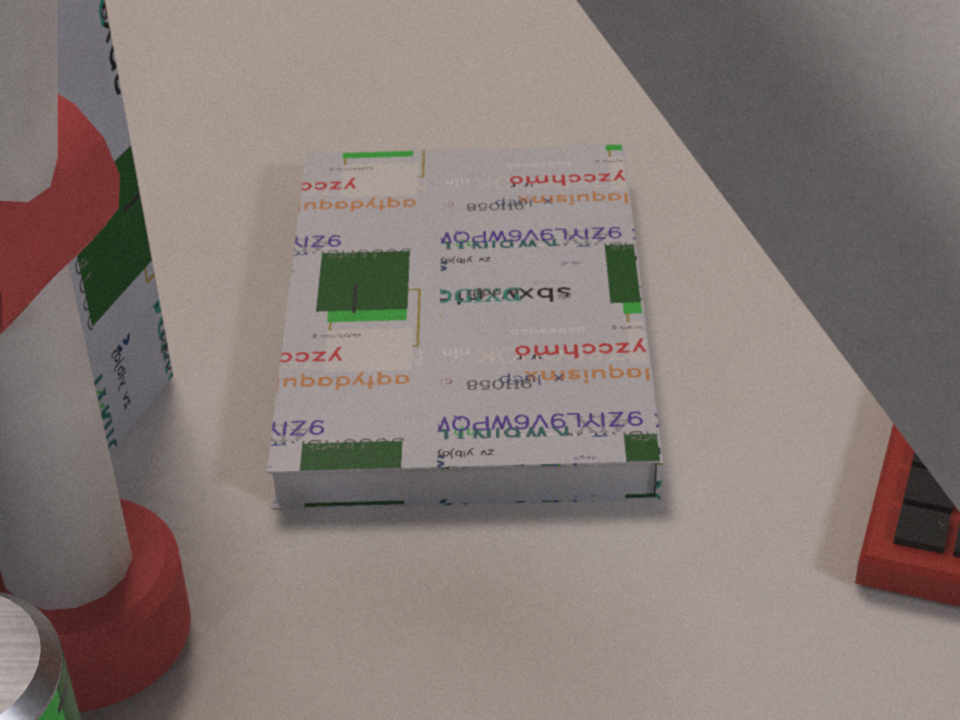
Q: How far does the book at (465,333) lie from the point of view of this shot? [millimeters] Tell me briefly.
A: 673 mm from the camera.
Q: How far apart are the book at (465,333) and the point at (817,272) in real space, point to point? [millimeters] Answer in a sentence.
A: I'd say 482 mm.
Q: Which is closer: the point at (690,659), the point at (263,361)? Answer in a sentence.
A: The nearer one is the point at (690,659).
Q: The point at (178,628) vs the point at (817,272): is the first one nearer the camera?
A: no
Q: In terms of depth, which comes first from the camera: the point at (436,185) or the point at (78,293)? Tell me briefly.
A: Looks like the point at (78,293).
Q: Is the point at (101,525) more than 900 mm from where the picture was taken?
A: no
